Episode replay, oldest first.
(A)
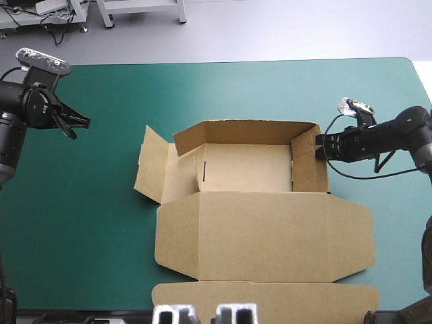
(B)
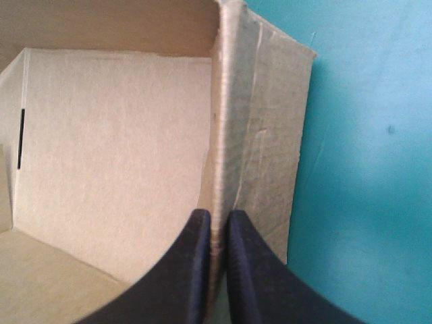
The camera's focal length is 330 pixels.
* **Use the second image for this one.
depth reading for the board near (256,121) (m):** 0.122
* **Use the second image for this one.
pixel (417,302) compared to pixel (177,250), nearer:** pixel (177,250)
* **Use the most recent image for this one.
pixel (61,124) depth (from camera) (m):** 0.285
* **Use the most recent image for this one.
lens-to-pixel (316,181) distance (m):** 0.192
